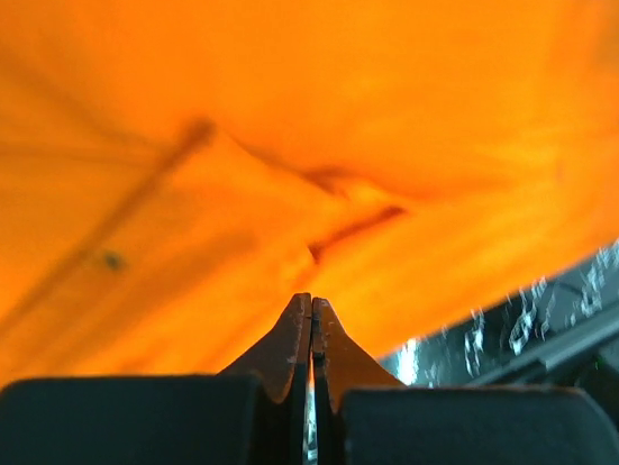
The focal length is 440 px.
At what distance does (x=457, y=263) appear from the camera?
28.4 centimetres

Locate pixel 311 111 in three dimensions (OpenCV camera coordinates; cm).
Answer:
(0.1, -5.1, 18.6)

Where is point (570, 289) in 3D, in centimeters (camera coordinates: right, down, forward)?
(24.3, 5.3, 39.8)

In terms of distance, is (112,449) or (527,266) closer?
(112,449)

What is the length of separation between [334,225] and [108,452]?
19.1 cm

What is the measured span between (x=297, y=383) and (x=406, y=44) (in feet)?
0.57

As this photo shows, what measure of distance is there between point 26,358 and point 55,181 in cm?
6.7

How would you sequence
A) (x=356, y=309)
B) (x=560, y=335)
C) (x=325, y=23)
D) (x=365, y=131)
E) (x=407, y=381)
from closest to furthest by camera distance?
(x=325, y=23) < (x=365, y=131) < (x=356, y=309) < (x=407, y=381) < (x=560, y=335)

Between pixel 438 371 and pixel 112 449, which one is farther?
pixel 438 371

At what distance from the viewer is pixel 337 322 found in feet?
0.36

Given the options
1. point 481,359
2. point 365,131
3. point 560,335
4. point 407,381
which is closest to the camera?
point 365,131

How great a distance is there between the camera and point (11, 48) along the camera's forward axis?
0.13m

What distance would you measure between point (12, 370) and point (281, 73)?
14.7cm

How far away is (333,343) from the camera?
3.78 inches

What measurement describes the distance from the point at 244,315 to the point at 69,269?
0.271 feet

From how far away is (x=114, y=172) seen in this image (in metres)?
0.15

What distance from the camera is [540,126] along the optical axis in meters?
0.27

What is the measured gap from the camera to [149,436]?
0.100 feet

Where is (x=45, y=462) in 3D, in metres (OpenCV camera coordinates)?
(-0.018, 0.016, 0.029)

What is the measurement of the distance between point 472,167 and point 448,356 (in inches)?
6.38

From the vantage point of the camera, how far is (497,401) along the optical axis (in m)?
0.03

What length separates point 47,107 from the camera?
13.6cm

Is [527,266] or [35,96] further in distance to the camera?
[527,266]
